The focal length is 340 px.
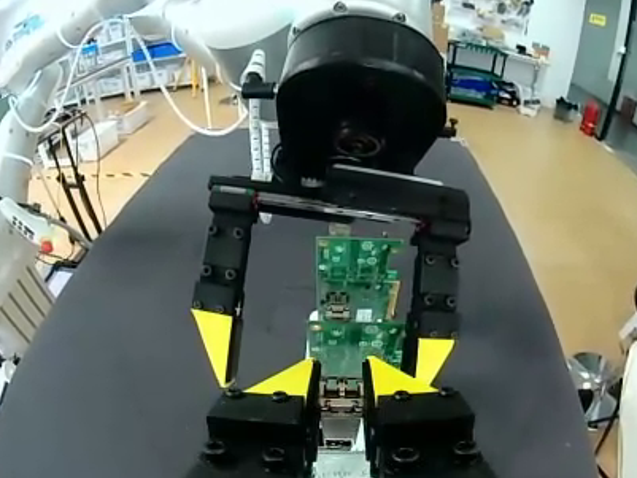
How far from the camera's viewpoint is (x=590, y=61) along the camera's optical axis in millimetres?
2735

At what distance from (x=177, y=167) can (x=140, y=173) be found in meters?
1.96

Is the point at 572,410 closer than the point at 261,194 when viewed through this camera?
No

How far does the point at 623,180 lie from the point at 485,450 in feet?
11.35

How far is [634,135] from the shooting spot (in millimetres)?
2356

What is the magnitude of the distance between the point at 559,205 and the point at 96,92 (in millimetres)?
5063

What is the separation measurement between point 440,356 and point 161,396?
0.28 m

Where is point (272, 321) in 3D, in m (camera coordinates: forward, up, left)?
(0.365, -0.091, 0.052)

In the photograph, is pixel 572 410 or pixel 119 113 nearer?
pixel 572 410

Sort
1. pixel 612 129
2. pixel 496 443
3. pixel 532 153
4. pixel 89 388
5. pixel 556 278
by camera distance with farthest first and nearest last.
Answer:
1. pixel 612 129
2. pixel 532 153
3. pixel 556 278
4. pixel 89 388
5. pixel 496 443

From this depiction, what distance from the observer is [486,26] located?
2974 mm

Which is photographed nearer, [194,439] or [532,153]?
[194,439]

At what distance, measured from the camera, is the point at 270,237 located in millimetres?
475

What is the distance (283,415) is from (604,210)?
2733mm

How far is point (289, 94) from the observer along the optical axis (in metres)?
0.12

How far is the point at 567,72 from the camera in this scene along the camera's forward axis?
10.192 ft

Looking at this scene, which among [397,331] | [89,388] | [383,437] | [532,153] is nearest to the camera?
[383,437]

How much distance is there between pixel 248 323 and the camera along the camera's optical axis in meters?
0.36

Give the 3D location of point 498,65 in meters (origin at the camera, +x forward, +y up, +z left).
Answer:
(3.191, 2.091, -2.074)

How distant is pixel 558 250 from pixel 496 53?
2.69m

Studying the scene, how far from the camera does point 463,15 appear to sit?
2.94m

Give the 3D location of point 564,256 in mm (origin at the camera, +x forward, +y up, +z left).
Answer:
(1479, -95, -1338)

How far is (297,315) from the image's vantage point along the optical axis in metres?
0.37
